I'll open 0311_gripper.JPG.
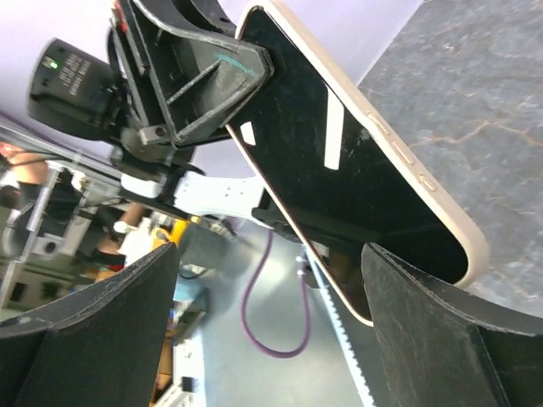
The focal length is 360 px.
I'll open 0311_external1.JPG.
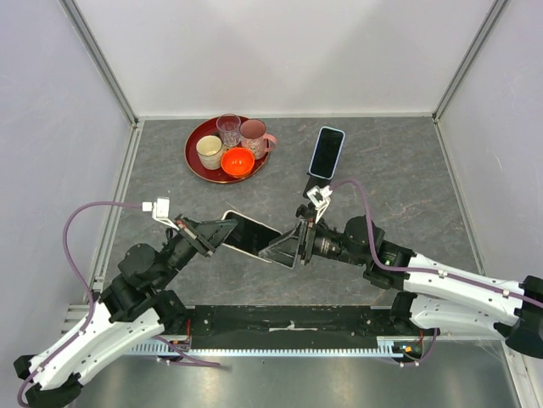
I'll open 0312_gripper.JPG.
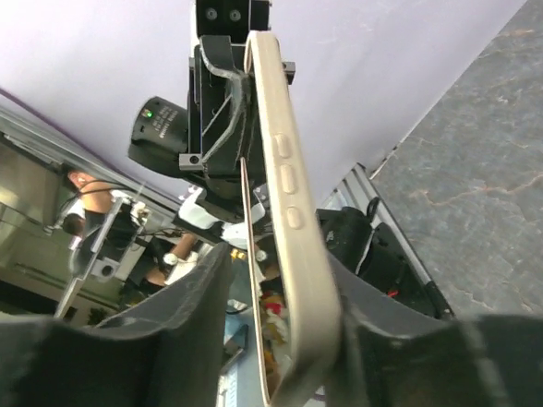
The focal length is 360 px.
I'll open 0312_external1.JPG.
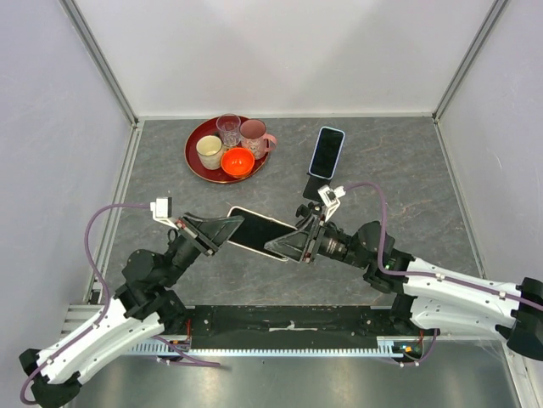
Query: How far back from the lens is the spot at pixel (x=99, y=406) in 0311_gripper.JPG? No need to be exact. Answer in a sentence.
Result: The spot at pixel (x=99, y=406) in 0311_gripper.JPG appears at a camera distance of 8 cm.
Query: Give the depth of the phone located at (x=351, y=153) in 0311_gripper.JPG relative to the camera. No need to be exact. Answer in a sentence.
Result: The distance between the lens and the phone located at (x=351, y=153) in 0311_gripper.JPG is 14 cm.
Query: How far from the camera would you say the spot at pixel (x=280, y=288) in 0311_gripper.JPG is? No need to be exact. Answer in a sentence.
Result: Judging by eye, the spot at pixel (x=280, y=288) in 0311_gripper.JPG is 61 cm from the camera.
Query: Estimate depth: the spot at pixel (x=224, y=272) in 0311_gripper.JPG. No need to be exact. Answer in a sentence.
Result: Along the camera's viewing axis, the spot at pixel (x=224, y=272) in 0311_gripper.JPG is 80 cm out.
